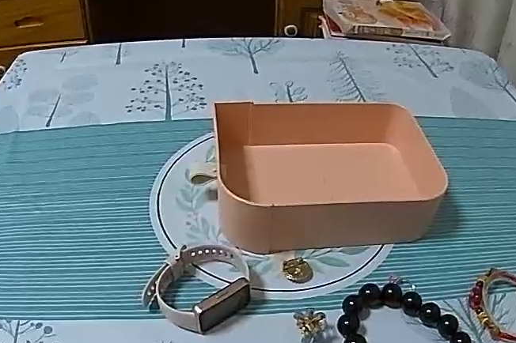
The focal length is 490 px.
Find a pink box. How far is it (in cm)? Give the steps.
Pixel: (323, 175)
Endpoints: (219, 178), (443, 168)
Span in the image = √((443 − 219)² + (178 − 168)²) = 224 px
Physical span ≈ 18.4 cm
Depth = focal length × physical span ÷ span in the image = 490 × 18.4 ÷ 224 = 40.2 cm
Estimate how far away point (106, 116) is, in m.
0.485
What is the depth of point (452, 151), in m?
0.442
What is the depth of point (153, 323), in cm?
31.6
